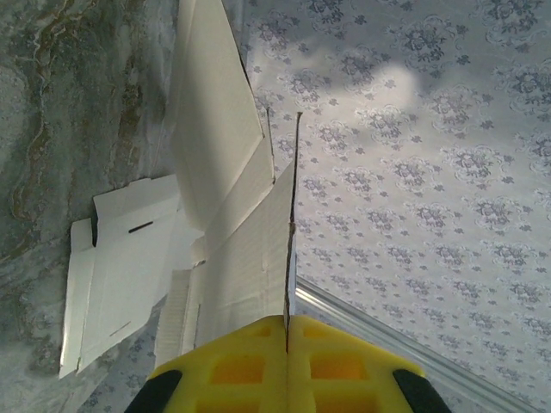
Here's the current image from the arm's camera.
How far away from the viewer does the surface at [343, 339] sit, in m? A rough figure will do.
Approx. 0.07m.

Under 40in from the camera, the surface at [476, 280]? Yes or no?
Yes.

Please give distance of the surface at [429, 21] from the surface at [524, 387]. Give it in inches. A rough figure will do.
Approx. 30in.

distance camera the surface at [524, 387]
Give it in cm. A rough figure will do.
Approx. 70cm.

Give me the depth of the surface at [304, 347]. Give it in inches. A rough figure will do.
Approx. 3in.

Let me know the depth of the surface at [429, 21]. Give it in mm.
Approx. 376mm.

